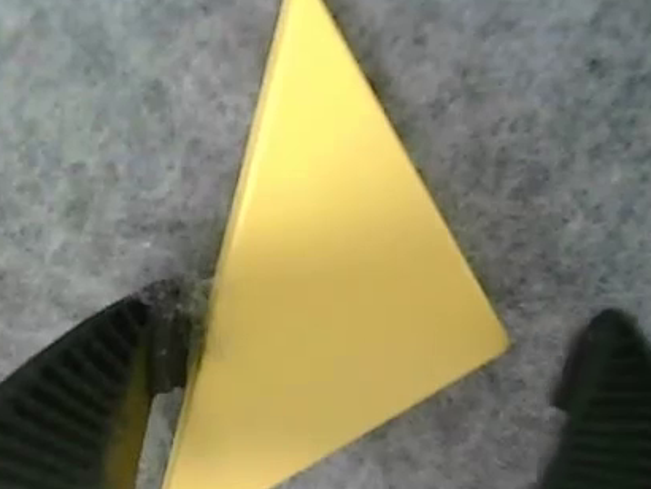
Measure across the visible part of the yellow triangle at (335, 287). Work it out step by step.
Physical size ≈ 4.8 cm
Opposite edges: (219, 259), (502, 329)
Size in pixels = sqrt((502 - 219)^2 + (329 - 259)^2) = 292 px
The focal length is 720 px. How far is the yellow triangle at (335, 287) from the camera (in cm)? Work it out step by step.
Distance from the camera = focal length * physical size / size in pixels = 720 * 4.8 / 292 = 11.8 cm
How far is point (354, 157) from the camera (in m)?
0.108
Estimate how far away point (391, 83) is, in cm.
11.2
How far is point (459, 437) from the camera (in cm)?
13.2
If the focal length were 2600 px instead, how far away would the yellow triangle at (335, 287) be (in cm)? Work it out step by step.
Distance from the camera = focal length * physical size / size in pixels = 2600 * 4.8 / 292 = 42.7 cm
